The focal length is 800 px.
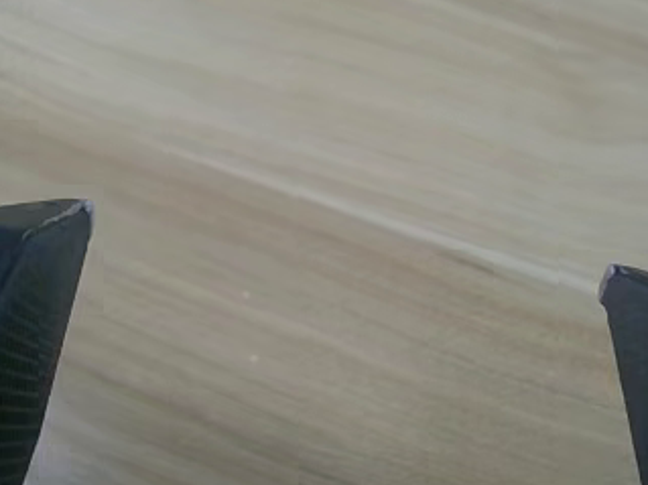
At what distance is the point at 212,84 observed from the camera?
198mm

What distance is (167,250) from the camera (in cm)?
17.5

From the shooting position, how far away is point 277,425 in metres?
0.159

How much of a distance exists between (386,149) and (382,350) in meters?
0.052

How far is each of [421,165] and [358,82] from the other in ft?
0.095

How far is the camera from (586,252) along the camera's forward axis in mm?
184

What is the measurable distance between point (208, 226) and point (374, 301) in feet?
0.134

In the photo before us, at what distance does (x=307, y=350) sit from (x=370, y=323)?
1.5cm

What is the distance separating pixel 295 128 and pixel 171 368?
0.067 meters

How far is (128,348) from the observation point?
0.537 ft

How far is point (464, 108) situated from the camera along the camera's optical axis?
7.93 inches

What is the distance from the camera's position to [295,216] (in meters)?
0.182

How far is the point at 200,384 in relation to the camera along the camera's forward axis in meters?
0.161

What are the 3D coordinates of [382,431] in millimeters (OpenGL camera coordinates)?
(12, -38, -160)

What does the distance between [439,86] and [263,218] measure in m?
0.060

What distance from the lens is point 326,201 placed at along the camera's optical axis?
7.25 inches

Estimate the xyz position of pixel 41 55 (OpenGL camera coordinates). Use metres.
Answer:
(-0.072, 0.047, -0.197)

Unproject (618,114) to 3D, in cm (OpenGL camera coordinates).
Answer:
(7.5, 3.3, -20.4)
